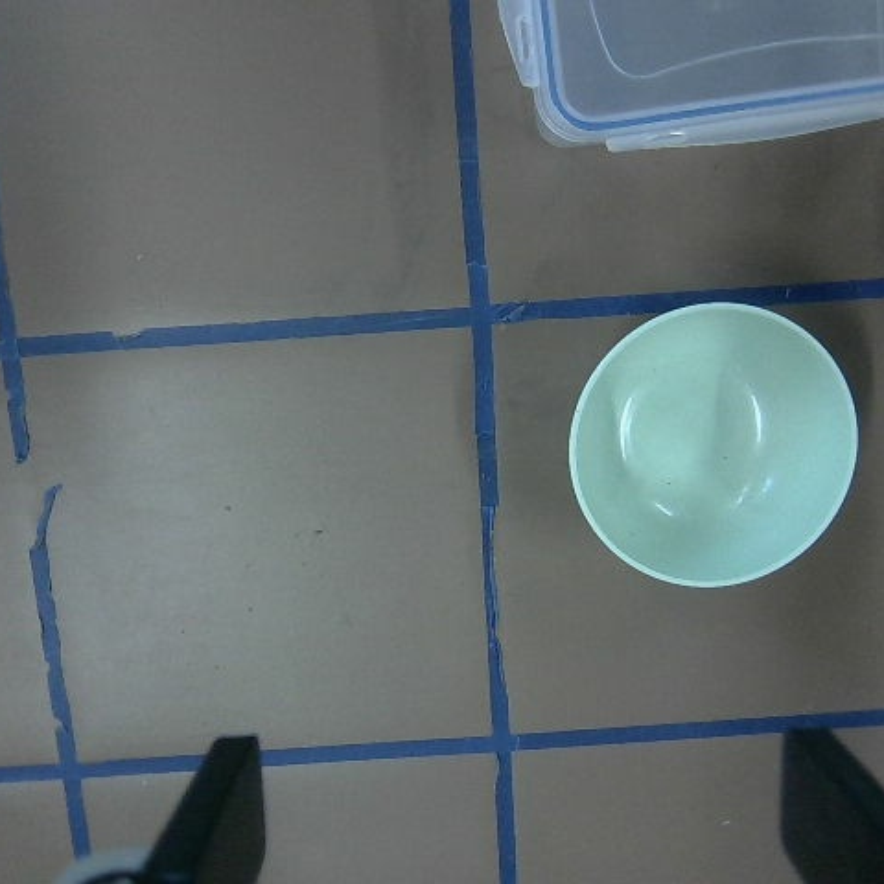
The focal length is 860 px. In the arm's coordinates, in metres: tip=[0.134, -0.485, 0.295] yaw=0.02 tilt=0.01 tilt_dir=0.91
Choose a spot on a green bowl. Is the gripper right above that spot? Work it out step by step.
Green bowl: at (713, 442)
Spot straight below the gripper: (473, 493)
Gap right in the picture ~ 0.126 m
Gap up in the picture ~ 0.023 m
Picture right, in the arm's axes = (cos(yaw), sin(yaw)) = (cos(0.02), sin(0.02)) = (1.000, 0.020)
Picture up, in the arm's axes = (-sin(yaw), cos(yaw)) = (-0.020, 1.000)
Move = gap right * picture right + gap up * picture up = 0.126 * (1.000, 0.020) + 0.023 * (-0.020, 1.000) = (0.126, 0.026) m
Goal = tip + move = (0.134, -0.485) + (0.126, 0.026) = (0.260, -0.459) m
Length of the move = sqrt(0.126**2 + 0.026**2) = 0.129 m
Lined up (within 0.02 m)? 0.129 >= 0.02, so no
